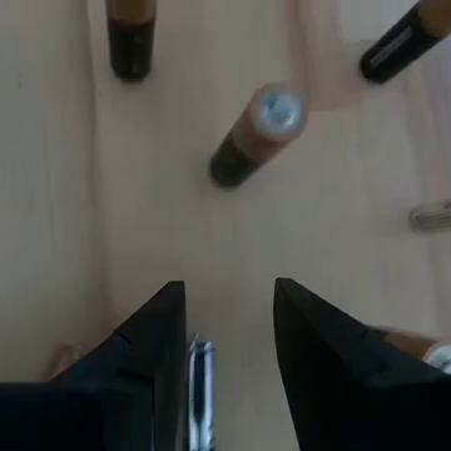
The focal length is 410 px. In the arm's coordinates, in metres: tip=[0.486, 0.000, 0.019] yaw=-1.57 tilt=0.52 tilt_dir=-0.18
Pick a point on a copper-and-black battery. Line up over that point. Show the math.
Copper-and-black battery: at (269, 125)
Going straight down, the gripper lands at: (207, 296)
Offset right in the image ≈ 0.006 m
Offset up in the image ≈ 0.039 m
Image right, in the arm's axes = (cos(yaw), sin(yaw)) = (cos(-1.57), sin(-1.57)) = (0.001, -1.000)
Image up, in the arm's axes = (-sin(yaw), cos(yaw)) = (1.000, 0.001)
Move = offset right · image right + offset up · image up = 0.006 · (0.001, -1.000) + 0.039 · (1.000, 0.001) = (0.039, -0.006) m
Target = tip + move = (0.486, 0.000) + (0.039, -0.006) = (0.525, -0.006) m
Distance to move = √(0.039² + (-0.006)²) = 0.039 m
Lined up before moving (within 0.02 m)? 0.039 ≥ 0.02, so no
